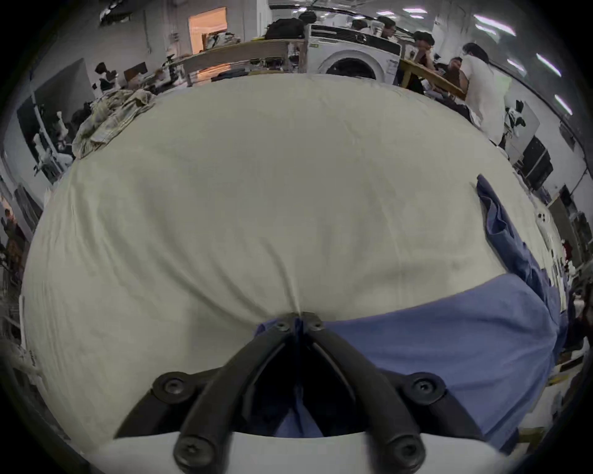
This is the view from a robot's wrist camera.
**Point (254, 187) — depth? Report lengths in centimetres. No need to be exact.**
That's 14 cm.

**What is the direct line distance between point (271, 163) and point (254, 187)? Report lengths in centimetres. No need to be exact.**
~3 cm

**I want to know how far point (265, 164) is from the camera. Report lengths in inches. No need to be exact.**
Roughly 6 in from the viewpoint.

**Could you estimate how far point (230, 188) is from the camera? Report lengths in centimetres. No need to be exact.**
About 14 cm.

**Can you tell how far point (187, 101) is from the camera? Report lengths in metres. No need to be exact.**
It's roughly 0.27 m from the lens.

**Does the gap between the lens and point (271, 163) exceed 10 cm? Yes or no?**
yes

